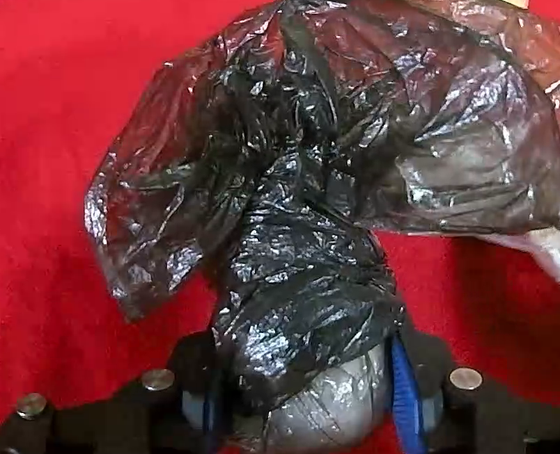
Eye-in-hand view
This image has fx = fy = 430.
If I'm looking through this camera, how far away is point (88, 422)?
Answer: The z-distance from the camera to point (88, 422) is 7 cm.
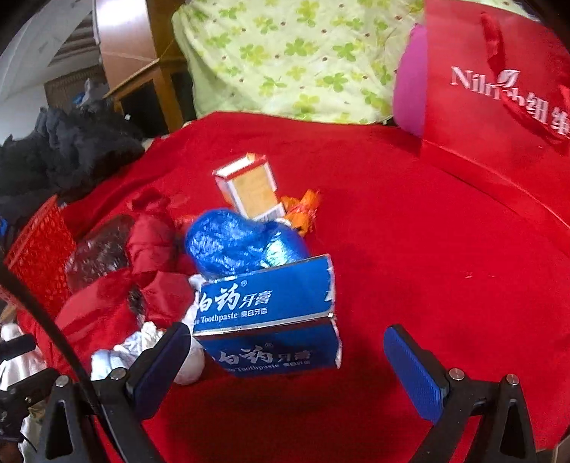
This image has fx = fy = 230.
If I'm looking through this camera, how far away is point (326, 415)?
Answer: The z-distance from the camera to point (326, 415) is 11 cm.
